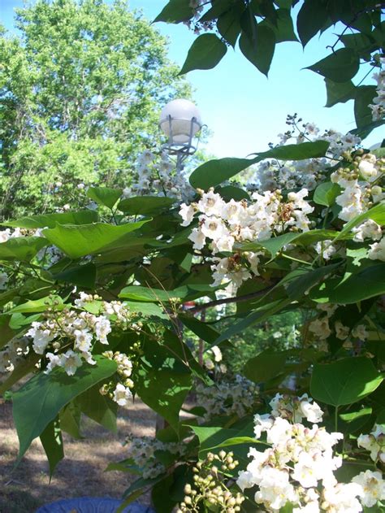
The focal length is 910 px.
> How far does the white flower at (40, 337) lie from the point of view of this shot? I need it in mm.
1635 mm, roughly.
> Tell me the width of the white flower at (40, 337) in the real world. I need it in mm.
I'd put it at 50 mm.
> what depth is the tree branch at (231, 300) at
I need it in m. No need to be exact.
1.83 m from the camera.
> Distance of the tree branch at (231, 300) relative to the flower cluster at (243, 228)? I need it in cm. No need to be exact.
I get 25 cm.
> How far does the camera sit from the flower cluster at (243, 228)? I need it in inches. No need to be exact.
About 64 in.
